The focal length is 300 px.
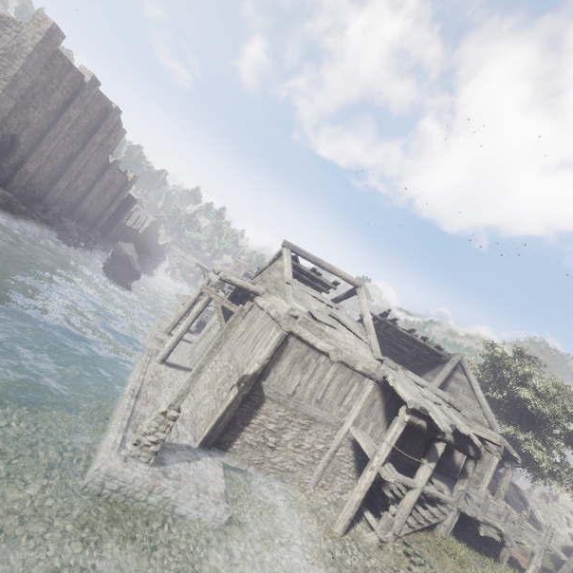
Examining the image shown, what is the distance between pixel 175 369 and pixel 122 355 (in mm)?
3130

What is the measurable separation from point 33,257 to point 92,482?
1930 centimetres

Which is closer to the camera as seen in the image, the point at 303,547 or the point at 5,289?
the point at 303,547

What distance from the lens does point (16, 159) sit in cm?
2506

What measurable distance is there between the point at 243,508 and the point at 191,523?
2.15m

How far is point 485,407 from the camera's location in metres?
17.3

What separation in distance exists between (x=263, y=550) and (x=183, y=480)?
297 centimetres

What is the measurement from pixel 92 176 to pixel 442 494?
4112 cm

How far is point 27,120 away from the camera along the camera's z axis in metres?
23.8

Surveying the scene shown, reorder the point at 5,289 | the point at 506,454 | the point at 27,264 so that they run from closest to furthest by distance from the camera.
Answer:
the point at 5,289, the point at 506,454, the point at 27,264

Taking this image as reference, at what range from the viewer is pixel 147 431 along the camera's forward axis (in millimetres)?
8432

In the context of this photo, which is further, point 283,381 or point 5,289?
point 5,289

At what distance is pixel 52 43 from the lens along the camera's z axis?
71.0 ft

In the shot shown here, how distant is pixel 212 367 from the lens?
14.9 m

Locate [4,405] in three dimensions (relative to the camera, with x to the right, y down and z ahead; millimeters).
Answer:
(-7823, 3309, 8361)

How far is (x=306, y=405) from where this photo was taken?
12.1 metres

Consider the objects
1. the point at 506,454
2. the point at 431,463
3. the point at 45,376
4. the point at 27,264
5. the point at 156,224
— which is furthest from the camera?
the point at 156,224

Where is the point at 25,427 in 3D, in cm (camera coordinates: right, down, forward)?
(-708, 382, 817)

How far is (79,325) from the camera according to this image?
52.6 feet

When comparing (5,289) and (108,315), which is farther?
(108,315)

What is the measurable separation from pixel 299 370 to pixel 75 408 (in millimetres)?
7782

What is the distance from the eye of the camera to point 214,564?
292 inches

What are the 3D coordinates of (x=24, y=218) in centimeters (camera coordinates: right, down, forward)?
(-2225, -573, 2562)
